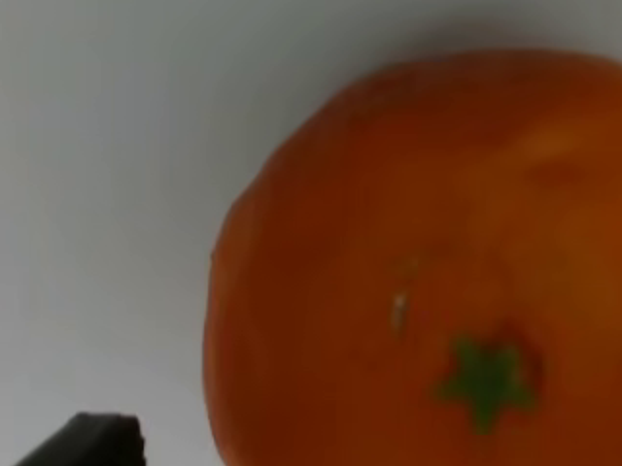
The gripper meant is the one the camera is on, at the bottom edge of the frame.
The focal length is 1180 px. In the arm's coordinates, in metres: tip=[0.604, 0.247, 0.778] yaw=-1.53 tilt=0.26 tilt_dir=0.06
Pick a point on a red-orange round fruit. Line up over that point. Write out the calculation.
Red-orange round fruit: pixel (508, 350)
Going straight down, the gripper lands at: (489, 412)
Gap right in the image ≈ 0.002 m
Gap up in the image ≈ 0.007 m
Image right, in the arm's axes = (cos(yaw), sin(yaw)) = (cos(-1.53), sin(-1.53)) = (0.041, -0.999)
Image up, in the arm's axes = (-sin(yaw), cos(yaw)) = (0.999, 0.041)
Move = gap right × image right + gap up × image up = 0.002 × (0.041, -0.999) + 0.007 × (0.999, 0.041) = (0.007, -0.002) m
New position = tip + move = (0.604, 0.247) + (0.007, -0.002) = (0.611, 0.245) m
Length of the move = √(0.007² + (-0.002)²) = 0.007 m
Already lined up (within 0.02 m)? 0.007 < 0.02, so yes
